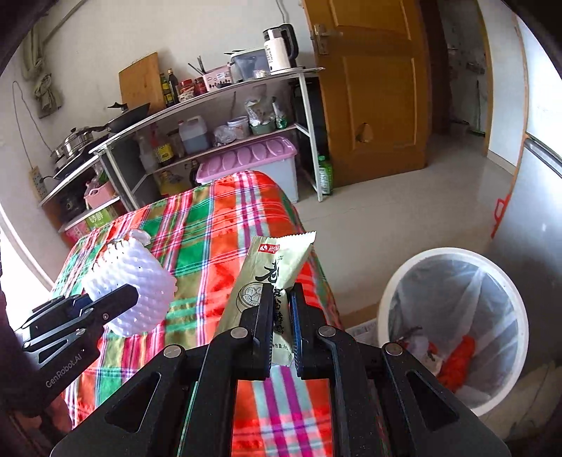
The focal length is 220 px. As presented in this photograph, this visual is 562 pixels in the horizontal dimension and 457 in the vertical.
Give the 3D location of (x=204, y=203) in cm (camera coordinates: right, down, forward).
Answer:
(-13.9, -6.3, 38.2)

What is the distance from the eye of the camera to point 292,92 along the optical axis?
3.593ft

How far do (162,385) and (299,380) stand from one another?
0.421ft

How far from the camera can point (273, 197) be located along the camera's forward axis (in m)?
0.355

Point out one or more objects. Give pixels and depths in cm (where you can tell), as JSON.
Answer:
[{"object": "pale green food packet", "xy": [272, 278]}, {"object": "white trash bin", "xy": [453, 327], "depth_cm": 26.9}]

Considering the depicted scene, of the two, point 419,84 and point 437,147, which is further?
point 437,147

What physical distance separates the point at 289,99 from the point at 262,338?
1.390 m

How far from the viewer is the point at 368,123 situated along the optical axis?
102.6 cm

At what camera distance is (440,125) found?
5.878 ft

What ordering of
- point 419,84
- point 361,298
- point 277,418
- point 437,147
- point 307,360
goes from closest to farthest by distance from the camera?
point 307,360 < point 277,418 < point 361,298 < point 419,84 < point 437,147

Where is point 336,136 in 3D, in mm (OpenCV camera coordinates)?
(308, -545, 1057)

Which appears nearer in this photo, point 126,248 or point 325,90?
point 126,248

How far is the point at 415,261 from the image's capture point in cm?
24.7

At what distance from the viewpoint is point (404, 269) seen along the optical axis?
9.58 inches

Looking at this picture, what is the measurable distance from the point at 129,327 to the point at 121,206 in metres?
1.356

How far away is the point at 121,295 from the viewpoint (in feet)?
0.398

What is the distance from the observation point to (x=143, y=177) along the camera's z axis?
3.534 feet

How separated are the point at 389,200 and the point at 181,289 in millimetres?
1153
